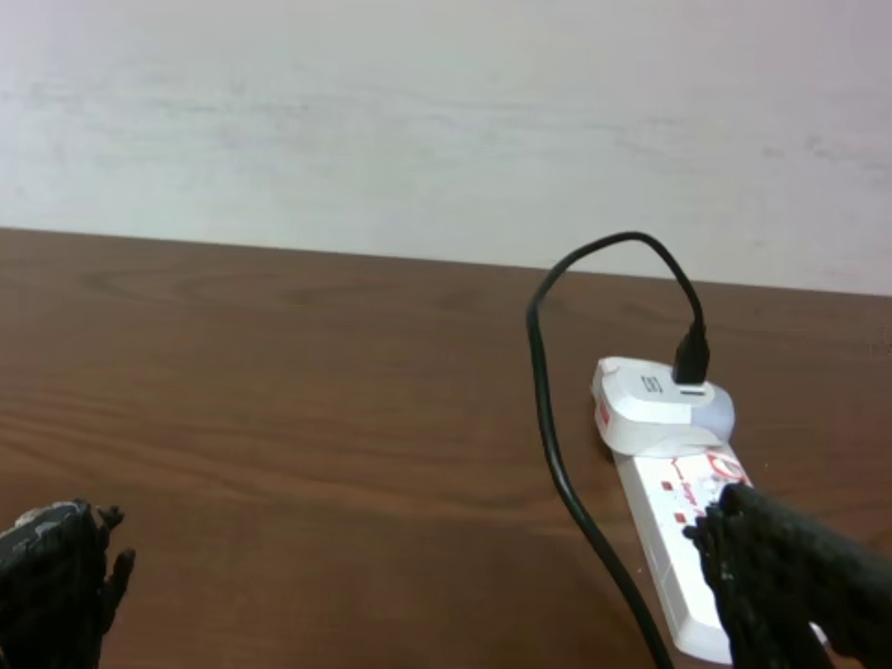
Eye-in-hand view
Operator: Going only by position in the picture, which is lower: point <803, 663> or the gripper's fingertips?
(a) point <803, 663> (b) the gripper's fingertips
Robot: (a)
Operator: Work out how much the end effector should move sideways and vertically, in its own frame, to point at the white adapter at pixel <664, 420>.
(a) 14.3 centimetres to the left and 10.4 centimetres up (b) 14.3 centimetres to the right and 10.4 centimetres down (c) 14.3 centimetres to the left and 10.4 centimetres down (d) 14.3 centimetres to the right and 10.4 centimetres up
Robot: (b)
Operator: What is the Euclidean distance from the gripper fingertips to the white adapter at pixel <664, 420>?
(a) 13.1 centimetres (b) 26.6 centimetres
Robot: (b)
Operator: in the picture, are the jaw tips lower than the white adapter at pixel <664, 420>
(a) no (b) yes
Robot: (b)
